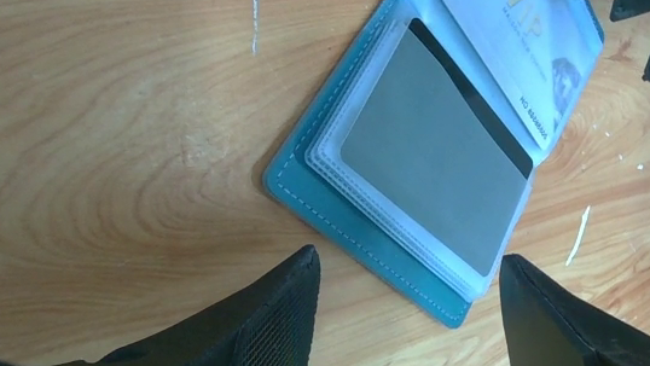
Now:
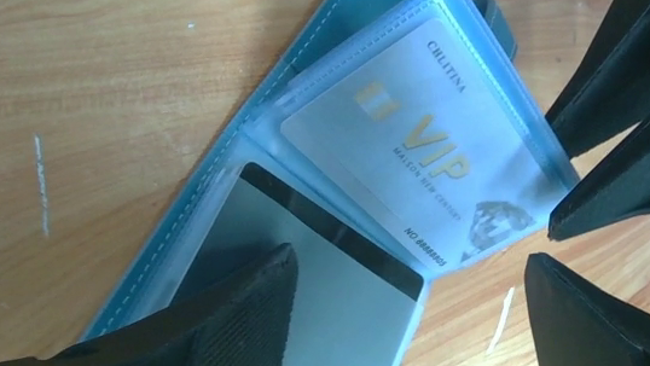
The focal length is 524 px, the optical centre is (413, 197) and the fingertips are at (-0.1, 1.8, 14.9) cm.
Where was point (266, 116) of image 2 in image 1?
out of view
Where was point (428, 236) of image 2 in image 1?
[533, 103]
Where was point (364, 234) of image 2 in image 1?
[493, 108]
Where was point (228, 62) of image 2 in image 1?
out of view
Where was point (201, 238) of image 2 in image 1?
[368, 92]
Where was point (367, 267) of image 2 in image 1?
[494, 138]
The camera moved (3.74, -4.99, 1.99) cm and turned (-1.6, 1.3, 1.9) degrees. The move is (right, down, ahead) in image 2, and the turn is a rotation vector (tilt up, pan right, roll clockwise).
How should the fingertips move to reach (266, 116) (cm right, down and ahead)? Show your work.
In image 1: out of view, so can't triangulate
Depth ≈ 14.1 cm
Right of the camera = (x - centre x) × depth / focal length = (266 - 413) × 14.1 / 524 = -4.0 cm
Down from the camera = (y - centre y) × depth / focal length = (116 - 197) × 14.1 / 524 = -2.2 cm
Offset = (right, down, depth) - fingertips = (-4.0, -2.2, 14.1) - (-0.1, 1.8, 14.9) = (-3.9, -4.0, -0.8) cm
Between the fingers? no
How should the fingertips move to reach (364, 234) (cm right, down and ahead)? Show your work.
In image 1: (493, 108)
Lens distortion: small
Without the rotation = (493, 108) rotated by (1.6, -1.3, -1.9) degrees = (478, 91)
Parallax in y = 91 - 234 = -143 px
Pixels from centre = 91 - 197 = -106 px
Depth = (focal length × move down - pixels from centre × move ahead) / parallax = (524 × (-4.99) - (-106) × 1.99) / (-143) = (-2614.76 - (-210.94)) / (-143) = -2403.82 / (-143) = 16.8 cm
Right of the camera = (x - centre x) × depth / focal length = (364 - 413) × 16.8 / 524 = -1.6 cm
Down from the camera = (y - centre y) × depth / focal length = (234 - 197) × 16.8 / 524 = 1.2 cm
Offset = (right, down, depth) - fingertips = (-1.6, 1.2, 16.8) - (-0.1, 1.8, 14.9) = (-1.5, -0.6, 1.9) cm
Between the fingers? no
